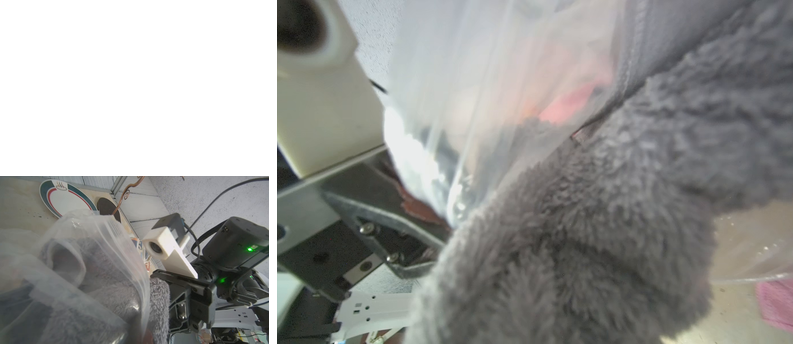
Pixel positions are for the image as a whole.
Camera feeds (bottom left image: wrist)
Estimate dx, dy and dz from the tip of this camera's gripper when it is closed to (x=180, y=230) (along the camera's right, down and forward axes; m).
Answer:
(0.049, -0.084, 0.011)

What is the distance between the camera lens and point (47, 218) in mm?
274

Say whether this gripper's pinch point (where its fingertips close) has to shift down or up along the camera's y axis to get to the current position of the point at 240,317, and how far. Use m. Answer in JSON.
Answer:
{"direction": "down", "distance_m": 0.121}

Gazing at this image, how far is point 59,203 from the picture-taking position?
0.305 metres

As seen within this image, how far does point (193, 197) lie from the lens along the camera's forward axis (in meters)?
0.484

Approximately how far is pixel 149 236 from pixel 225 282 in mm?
187

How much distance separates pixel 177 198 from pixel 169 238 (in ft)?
1.794

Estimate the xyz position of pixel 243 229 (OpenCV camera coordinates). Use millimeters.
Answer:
(151, -45, 132)

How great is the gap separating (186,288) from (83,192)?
1.664ft

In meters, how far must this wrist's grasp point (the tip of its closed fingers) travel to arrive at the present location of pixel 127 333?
0.029

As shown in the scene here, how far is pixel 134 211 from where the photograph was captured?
596 millimetres

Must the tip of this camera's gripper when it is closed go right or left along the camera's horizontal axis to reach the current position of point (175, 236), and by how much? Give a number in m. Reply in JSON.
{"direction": "right", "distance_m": 0.044}

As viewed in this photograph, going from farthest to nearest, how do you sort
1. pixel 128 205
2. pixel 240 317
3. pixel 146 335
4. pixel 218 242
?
pixel 128 205, pixel 240 317, pixel 218 242, pixel 146 335

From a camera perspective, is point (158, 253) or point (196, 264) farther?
point (196, 264)

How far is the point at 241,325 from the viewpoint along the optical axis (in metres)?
0.316

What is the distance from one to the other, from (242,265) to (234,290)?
4.7 cm

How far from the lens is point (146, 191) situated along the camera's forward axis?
21.18 inches

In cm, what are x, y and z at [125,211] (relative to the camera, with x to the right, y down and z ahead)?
(-7.4, -31.6, 61.1)

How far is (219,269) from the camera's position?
0.561 ft

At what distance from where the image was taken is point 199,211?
19.68 inches

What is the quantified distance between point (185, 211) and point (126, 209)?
0.354 metres

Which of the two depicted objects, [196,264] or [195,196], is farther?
[195,196]

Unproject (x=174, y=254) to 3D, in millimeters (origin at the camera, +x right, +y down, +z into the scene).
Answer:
(45, -9, 112)

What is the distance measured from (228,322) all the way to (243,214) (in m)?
0.454

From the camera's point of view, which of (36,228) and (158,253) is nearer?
(158,253)

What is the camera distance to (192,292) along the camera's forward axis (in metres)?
0.125

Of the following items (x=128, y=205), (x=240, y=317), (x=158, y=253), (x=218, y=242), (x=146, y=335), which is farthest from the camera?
(x=128, y=205)
